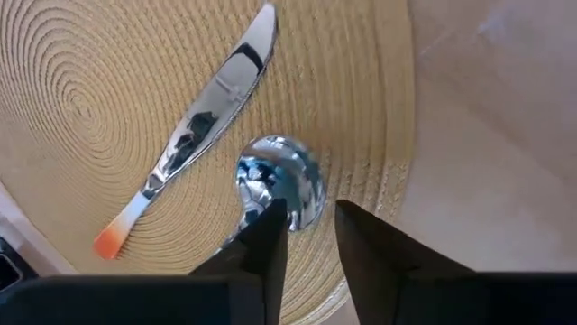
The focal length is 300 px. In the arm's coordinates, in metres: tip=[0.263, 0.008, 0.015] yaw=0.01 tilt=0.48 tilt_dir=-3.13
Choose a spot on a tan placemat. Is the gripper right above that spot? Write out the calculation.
Tan placemat: at (109, 63)
Spot straight below the gripper: (333, 192)
Error right in the picture ~ -0.125 m
Error up in the picture ~ 0.051 m
Picture right, in the arm's axes = (cos(yaw), sin(yaw)) = (cos(0.01), sin(0.01)) = (1.000, 0.010)
Picture up, in the arm's axes = (-sin(yaw), cos(yaw)) = (-0.010, 1.000)
Move = error right * picture right + error up * picture up = -0.125 * (1.000, 0.010) + 0.051 * (-0.010, 1.000) = (-0.126, 0.050) m
Goal = tip + move = (0.263, 0.008) + (-0.126, 0.050) = (0.137, 0.058) m
Distance to move = sqrt((-0.126)**2 + 0.050**2) = 0.136 m
Lined up (within 0.02 m)? 0.136 >= 0.02, so no
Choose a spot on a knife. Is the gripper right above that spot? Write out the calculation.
Knife: at (215, 107)
Spot straight below the gripper: (333, 192)
Error right in the picture ~ -0.058 m
Error up in the picture ~ 0.032 m
Picture right, in the arm's axes = (cos(yaw), sin(yaw)) = (cos(0.01), sin(0.01)) = (1.000, 0.010)
Picture up, in the arm's axes = (-sin(yaw), cos(yaw)) = (-0.010, 1.000)
Move = error right * picture right + error up * picture up = -0.058 * (1.000, 0.010) + 0.032 * (-0.010, 1.000) = (-0.058, 0.031) m
Goal = tip + move = (0.263, 0.008) + (-0.058, 0.031) = (0.205, 0.039) m
Distance to move = sqrt((-0.058)**2 + 0.031**2) = 0.066 m
Lined up (within 0.02 m)? 0.066 >= 0.02, so no
